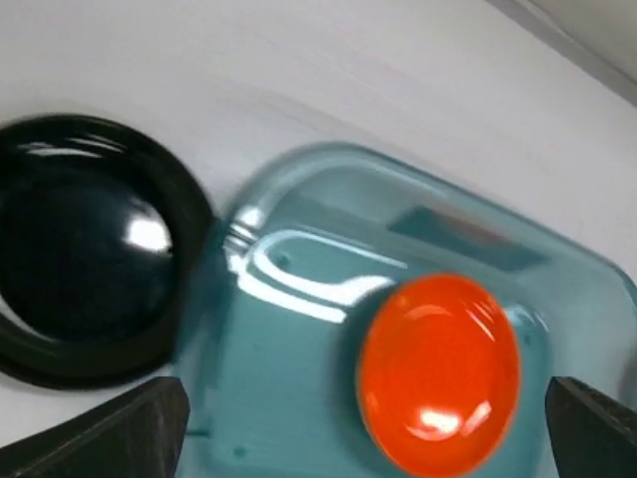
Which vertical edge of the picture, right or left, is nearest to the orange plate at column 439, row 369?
right

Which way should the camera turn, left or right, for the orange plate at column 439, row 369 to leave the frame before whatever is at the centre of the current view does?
left

